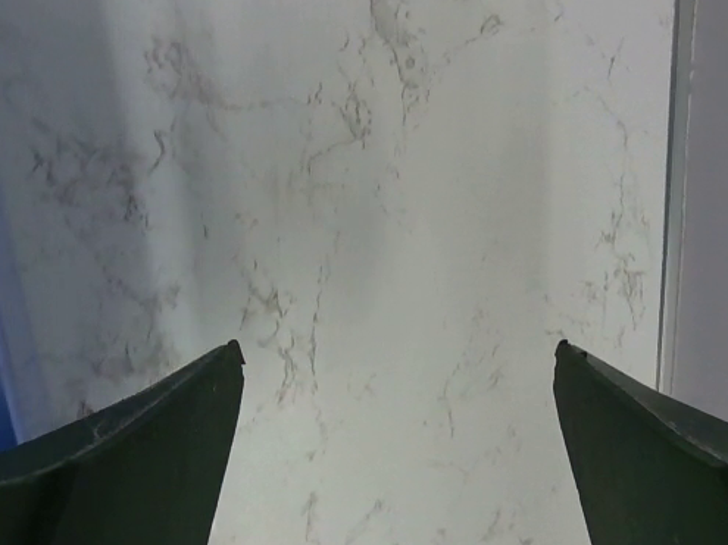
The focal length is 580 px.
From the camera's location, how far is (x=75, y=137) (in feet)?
0.62

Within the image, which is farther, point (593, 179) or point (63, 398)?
point (593, 179)

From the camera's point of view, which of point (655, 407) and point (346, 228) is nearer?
point (655, 407)

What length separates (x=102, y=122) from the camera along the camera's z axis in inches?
7.51

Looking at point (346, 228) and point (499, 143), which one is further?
point (499, 143)

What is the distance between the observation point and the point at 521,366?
27.1cm

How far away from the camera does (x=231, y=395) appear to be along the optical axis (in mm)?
143

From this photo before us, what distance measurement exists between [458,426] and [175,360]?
0.13 metres

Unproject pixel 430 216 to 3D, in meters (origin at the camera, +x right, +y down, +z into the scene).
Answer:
(0.028, -0.023, 0.241)

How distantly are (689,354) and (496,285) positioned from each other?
0.20 m

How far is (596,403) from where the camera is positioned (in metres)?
0.11

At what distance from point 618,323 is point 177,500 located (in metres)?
0.25

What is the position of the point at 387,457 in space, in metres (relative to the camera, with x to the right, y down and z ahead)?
(0.010, 0.080, 0.248)

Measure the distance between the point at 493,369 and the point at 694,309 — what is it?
0.19m

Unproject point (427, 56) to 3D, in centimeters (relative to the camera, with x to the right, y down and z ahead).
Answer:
(2.6, -8.7, 23.2)

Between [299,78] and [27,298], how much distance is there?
0.12 metres

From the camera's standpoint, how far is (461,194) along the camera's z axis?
24.6cm

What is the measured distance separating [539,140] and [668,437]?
0.20 meters

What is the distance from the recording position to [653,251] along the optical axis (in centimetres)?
29.7

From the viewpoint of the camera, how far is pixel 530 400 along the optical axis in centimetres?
27.6

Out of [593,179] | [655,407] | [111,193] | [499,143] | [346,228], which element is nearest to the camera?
[655,407]

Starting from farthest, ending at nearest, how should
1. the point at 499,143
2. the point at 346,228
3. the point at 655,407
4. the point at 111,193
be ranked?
the point at 499,143 > the point at 346,228 > the point at 111,193 > the point at 655,407

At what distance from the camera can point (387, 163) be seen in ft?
0.76
